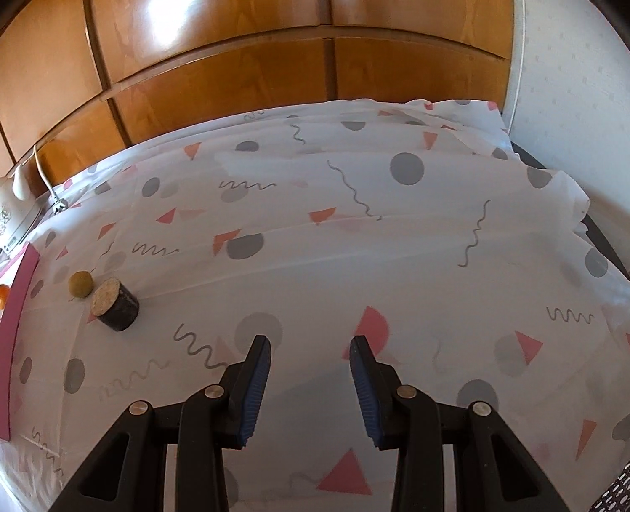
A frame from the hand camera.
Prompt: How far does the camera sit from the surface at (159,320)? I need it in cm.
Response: 15.9

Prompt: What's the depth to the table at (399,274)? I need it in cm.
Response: 17.1

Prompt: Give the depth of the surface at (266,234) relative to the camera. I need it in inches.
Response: 8.1

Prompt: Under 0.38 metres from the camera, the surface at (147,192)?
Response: Yep

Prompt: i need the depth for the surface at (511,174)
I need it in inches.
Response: 6.9

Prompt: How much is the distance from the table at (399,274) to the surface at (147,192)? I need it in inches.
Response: 12.4

